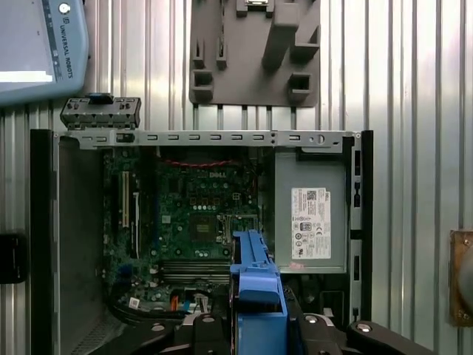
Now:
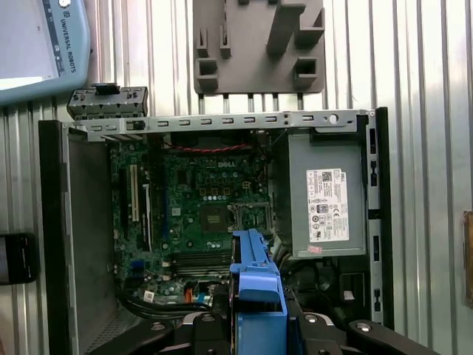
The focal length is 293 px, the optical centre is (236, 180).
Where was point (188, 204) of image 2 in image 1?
[178, 212]
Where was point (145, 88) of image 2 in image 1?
[138, 99]
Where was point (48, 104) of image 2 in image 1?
[44, 107]
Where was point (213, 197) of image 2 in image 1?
[203, 207]
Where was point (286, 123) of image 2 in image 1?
[273, 141]
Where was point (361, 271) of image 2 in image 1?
[341, 289]
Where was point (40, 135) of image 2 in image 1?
[31, 144]
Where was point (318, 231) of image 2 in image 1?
[301, 248]
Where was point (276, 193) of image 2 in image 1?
[265, 205]
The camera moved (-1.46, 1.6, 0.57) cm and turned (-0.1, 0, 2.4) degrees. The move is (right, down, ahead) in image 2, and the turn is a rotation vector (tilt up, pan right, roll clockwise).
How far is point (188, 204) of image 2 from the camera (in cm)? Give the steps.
Match in image 1: (178, 212)
Lens distortion: small
Without the rotation = (178, 212) rotated by (0.1, 0, -2.4) degrees = (179, 214)
Parallax in y = 214 - 204 = 10 px
Pixels from centre = 214 - 180 = 34 px
Depth = (focal length · move down - pixels from centre · move ahead) / parallax = (293 · 1.6 - 34 · 0.57) / 10 = (468.8 - 19.38) / 10 = 449.42 / 10 = 44.9 cm
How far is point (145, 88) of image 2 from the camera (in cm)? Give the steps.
Match in image 1: (138, 99)
Lens distortion: small
Without the rotation = (138, 99) rotated by (0.1, 0, -2.4) degrees = (135, 103)
Parallax in y = 103 - 88 = 15 px
Pixels from centre = 103 - 180 = -77 px
Depth = (focal length · move down - pixels from centre · move ahead) / parallax = (293 · 1.6 - (-77) · 0.57) / 15 = (468.8 - (-43.89)) / 15 = 512.69 / 15 = 34.2 cm
